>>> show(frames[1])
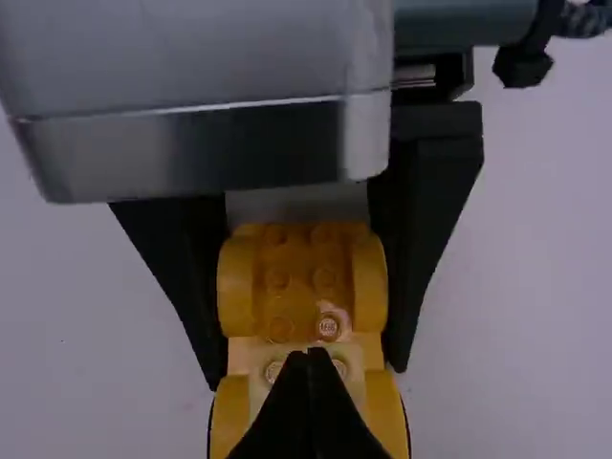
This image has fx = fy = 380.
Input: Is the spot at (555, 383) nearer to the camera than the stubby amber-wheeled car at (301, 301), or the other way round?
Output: stubby amber-wheeled car at (301, 301)
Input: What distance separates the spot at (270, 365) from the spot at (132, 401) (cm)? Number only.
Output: 6.2
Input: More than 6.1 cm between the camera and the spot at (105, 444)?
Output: Yes.
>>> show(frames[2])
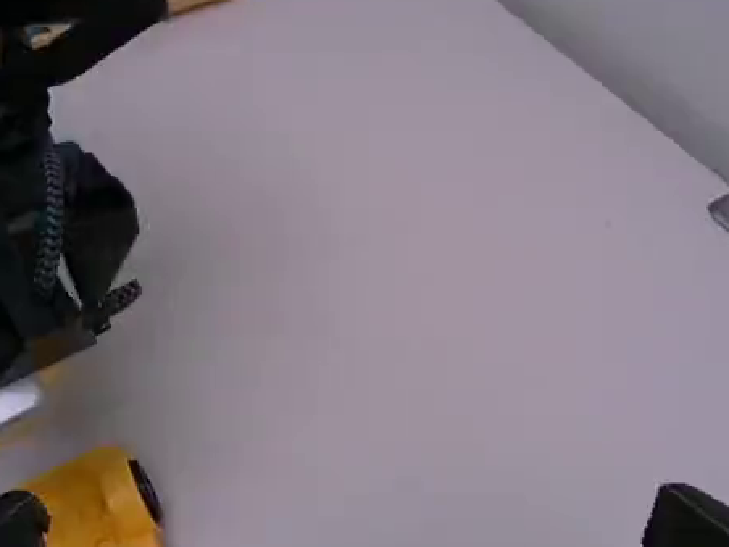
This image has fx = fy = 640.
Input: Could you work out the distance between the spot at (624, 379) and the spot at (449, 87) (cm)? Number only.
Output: 22.4
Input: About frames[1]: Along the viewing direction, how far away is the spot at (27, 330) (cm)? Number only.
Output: 14.6
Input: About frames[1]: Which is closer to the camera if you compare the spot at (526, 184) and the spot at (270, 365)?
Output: spot at (270, 365)
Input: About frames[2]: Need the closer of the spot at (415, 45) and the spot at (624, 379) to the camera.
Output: spot at (624, 379)
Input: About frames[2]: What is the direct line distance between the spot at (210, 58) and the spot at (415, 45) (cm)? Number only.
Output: 14.3
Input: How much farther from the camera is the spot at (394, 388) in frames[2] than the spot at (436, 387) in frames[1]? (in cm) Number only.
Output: 16.0
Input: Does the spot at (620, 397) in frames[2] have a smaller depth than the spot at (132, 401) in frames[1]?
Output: No.
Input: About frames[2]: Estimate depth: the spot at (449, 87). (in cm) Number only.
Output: 42.8
